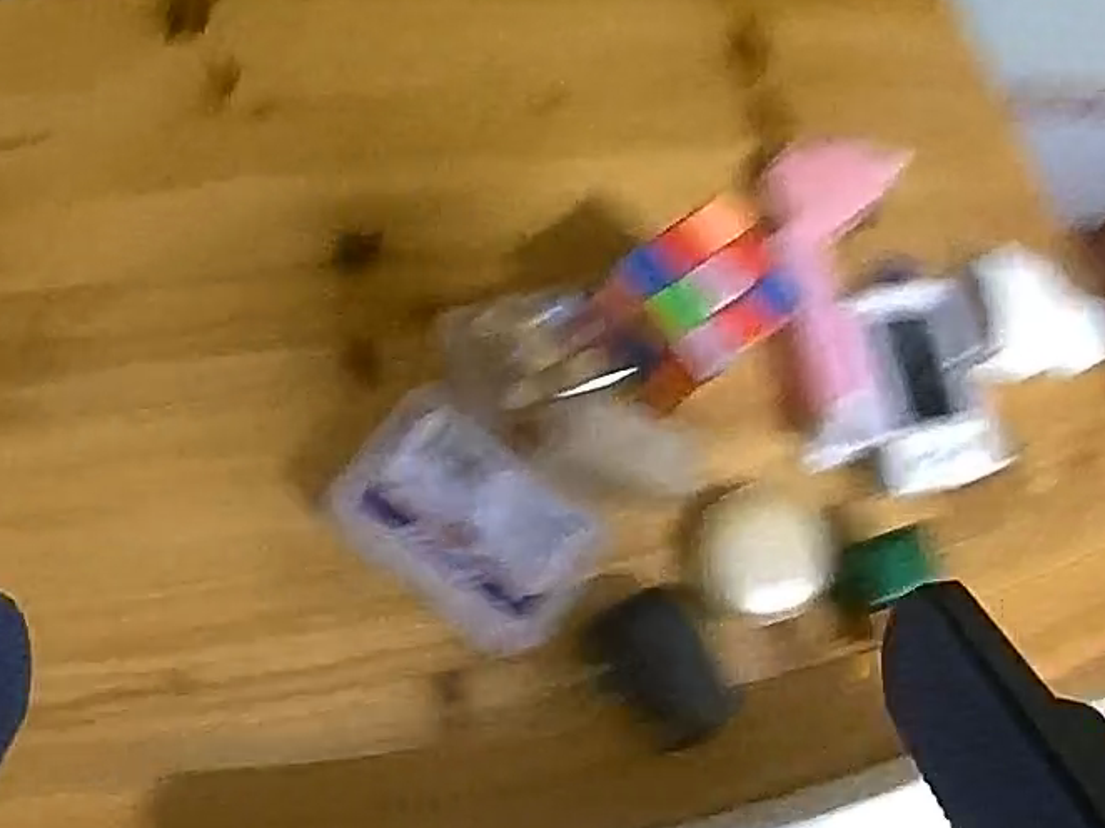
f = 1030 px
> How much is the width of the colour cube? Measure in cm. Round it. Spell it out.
seven centimetres
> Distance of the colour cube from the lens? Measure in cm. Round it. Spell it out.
thirty-seven centimetres
